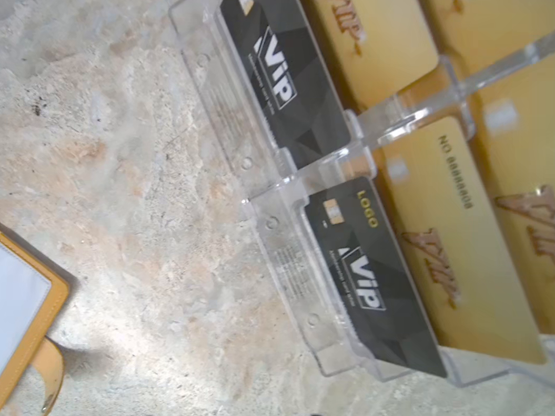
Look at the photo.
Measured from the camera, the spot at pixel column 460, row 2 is 132 mm away.
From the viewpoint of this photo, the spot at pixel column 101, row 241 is 220 mm away.
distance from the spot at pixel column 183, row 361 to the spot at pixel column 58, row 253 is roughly 108 mm
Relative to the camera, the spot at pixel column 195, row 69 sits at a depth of 220 mm.
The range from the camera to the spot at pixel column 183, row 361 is 225 mm.
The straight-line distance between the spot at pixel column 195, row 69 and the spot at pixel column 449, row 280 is 174 mm.
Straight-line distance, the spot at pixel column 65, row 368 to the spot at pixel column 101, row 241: 88 mm.
